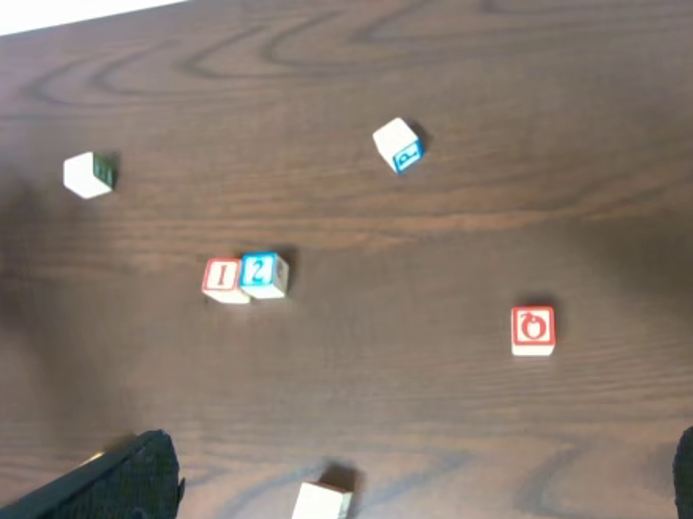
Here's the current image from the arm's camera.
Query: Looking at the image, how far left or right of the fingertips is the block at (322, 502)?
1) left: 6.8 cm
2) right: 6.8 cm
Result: 1
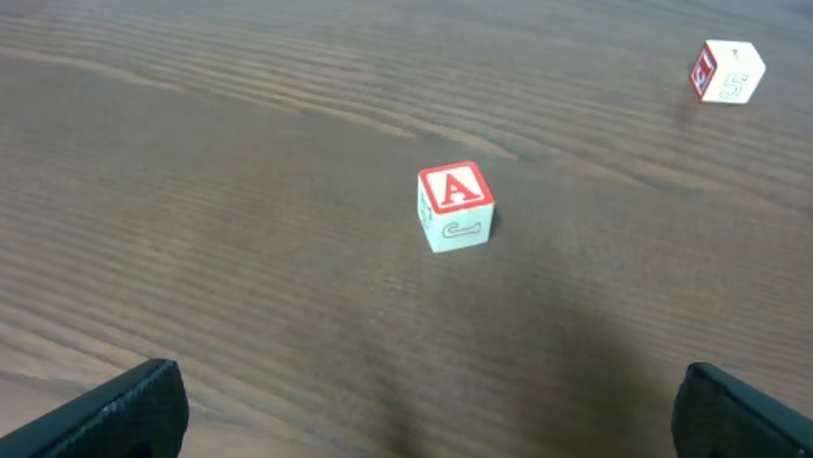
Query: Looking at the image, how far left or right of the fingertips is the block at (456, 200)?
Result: right: 1.5 cm
